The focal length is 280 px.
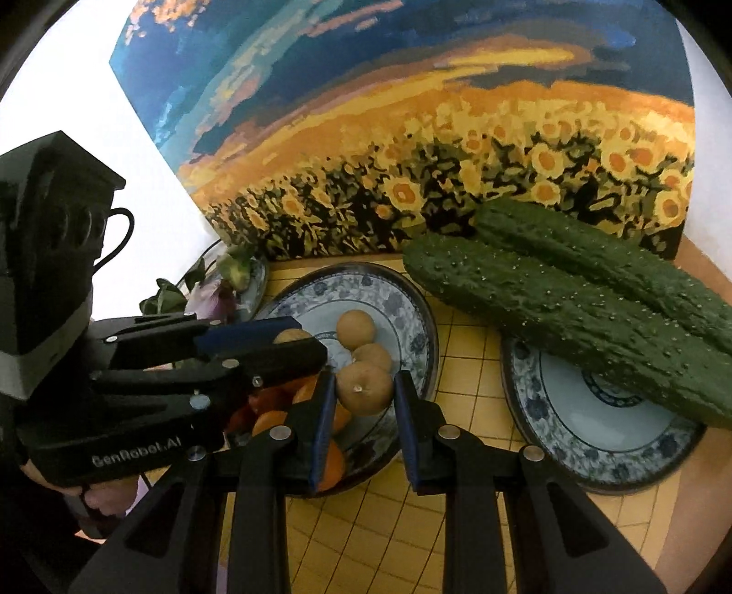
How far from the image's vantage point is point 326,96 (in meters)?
0.149

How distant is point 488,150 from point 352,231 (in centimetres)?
13.9

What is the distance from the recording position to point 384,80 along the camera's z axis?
128mm

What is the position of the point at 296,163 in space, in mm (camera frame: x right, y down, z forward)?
(-58, -117, 205)

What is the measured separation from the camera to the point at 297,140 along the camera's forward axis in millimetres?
186

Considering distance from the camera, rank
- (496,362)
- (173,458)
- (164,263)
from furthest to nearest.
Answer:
(164,263)
(496,362)
(173,458)

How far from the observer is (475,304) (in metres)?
0.128

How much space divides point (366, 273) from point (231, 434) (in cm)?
16.3

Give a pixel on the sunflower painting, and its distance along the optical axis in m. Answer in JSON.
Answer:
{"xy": [435, 151], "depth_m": 0.157}

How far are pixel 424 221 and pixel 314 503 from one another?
212mm

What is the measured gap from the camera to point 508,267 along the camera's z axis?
11.7 cm

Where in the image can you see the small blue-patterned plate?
(608, 452)

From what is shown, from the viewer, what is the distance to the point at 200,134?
20.6cm

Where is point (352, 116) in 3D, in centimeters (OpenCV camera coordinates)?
(-1.0, -12.6, 15.6)

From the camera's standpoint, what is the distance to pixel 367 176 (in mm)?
193

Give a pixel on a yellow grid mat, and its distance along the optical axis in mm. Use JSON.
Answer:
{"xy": [375, 530], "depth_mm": 118}

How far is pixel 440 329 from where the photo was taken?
0.581ft

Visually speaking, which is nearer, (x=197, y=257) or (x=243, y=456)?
(x=243, y=456)

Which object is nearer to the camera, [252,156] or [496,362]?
[496,362]

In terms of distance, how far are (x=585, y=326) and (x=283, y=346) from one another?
0.131 metres
